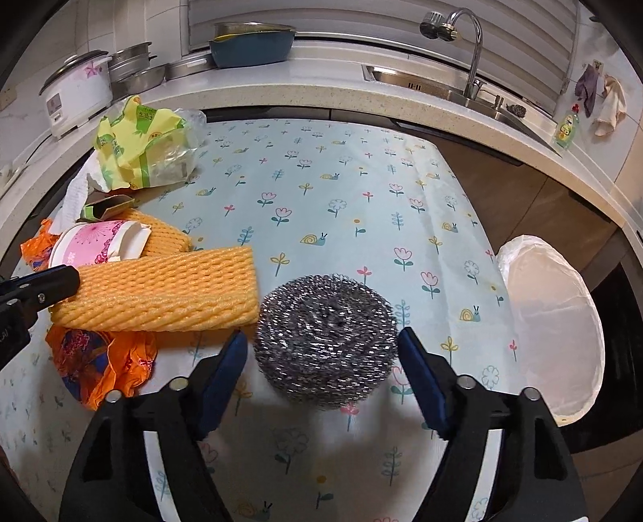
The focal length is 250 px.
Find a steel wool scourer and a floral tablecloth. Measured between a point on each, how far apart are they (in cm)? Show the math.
Steel wool scourer: pixel (322, 309), depth ≈ 12.2 cm
Floral tablecloth: pixel (342, 201), depth ≈ 23.3 cm
Difference across the image ≈ 8.8 cm
Depth difference = 23.3 - 12.2 = 11.1 cm
Straight-line distance = sqrt(difference across the image^2 + depth difference^2) = sqrt(8.8^2 + 11.1^2) = 14.2 cm
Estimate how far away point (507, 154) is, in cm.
35.5
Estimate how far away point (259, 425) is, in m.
0.116
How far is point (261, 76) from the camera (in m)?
0.381
